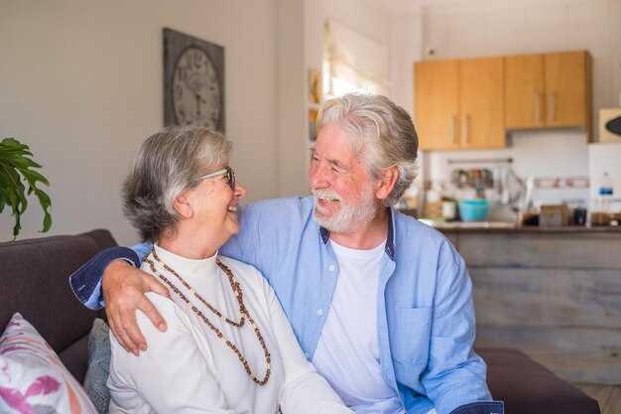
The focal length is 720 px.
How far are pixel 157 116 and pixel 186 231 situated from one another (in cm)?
251

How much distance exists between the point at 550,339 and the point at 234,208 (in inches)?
134

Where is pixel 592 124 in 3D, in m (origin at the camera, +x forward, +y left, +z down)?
(7.06, -2.76, -0.81)

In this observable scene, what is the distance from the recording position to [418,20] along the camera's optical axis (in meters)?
7.48

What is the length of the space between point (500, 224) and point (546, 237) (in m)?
1.68

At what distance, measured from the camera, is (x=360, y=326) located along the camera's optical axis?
2.11 metres

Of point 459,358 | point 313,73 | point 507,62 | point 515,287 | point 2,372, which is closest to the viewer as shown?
point 2,372

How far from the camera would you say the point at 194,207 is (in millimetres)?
1800

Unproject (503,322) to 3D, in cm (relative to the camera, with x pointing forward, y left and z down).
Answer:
(477, -128, 76)

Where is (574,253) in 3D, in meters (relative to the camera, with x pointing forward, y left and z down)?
(4.68, -1.71, 0.30)

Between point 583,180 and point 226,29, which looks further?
point 583,180

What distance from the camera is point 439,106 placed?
7180 millimetres

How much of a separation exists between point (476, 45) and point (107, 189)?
4.99 metres

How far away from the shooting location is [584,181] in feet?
23.5

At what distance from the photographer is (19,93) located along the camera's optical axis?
3061mm

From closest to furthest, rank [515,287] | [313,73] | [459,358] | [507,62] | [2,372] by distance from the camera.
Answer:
[2,372] < [459,358] < [515,287] < [313,73] < [507,62]

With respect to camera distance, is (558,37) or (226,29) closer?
(226,29)

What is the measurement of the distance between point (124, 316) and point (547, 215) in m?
4.16

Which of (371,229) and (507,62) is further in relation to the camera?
(507,62)

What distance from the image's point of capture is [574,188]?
7172 mm

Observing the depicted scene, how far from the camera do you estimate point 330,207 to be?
2.13 m

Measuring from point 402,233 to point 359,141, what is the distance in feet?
1.02

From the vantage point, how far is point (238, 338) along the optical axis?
179cm
